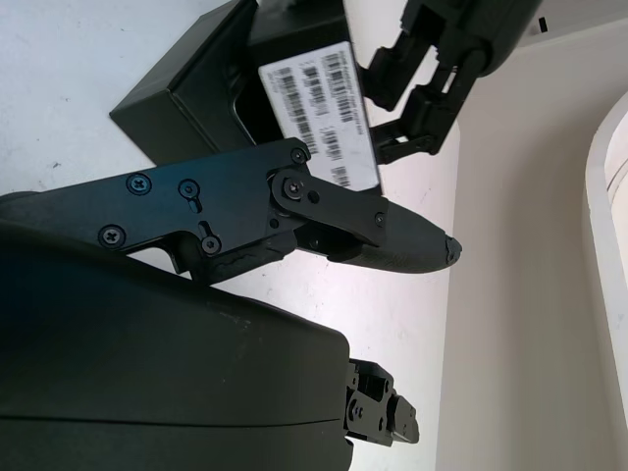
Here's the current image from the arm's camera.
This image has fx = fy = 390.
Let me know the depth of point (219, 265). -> 8.2 centimeters
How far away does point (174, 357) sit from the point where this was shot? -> 6.0 centimeters
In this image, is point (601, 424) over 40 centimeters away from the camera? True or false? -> true
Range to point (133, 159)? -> 16.8 centimeters
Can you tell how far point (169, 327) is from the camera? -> 6.0 centimeters
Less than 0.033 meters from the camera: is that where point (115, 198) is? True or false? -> false
